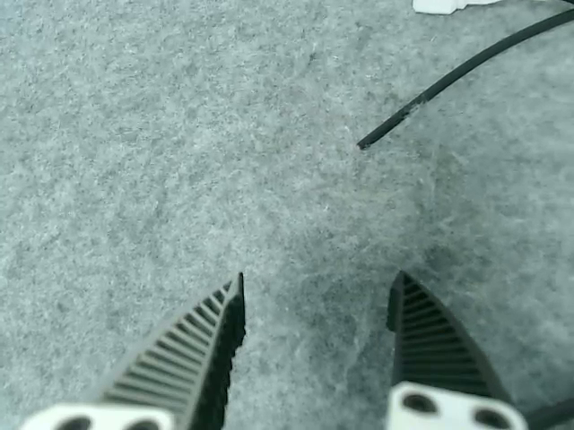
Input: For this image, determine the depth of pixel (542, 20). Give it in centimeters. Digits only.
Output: 19
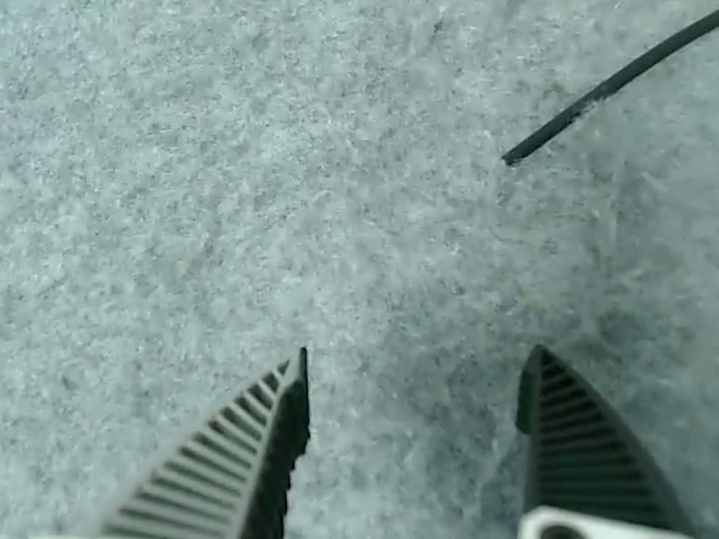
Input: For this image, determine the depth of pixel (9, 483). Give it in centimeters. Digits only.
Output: 19
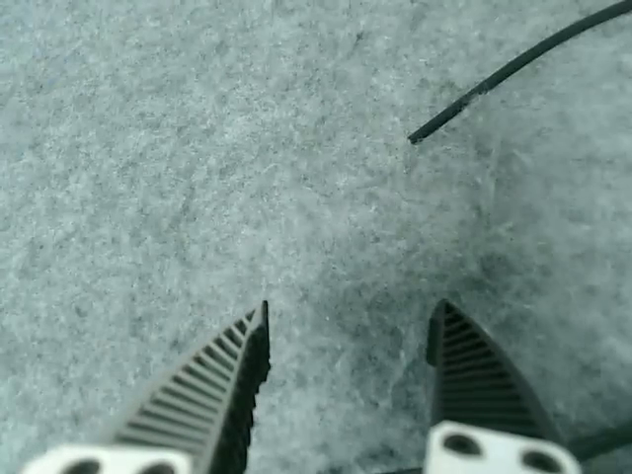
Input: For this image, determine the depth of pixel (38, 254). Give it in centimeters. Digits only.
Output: 21
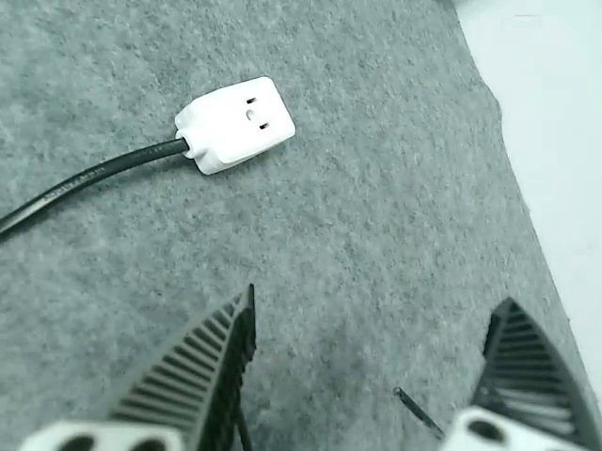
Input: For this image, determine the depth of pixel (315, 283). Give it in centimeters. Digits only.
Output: 21
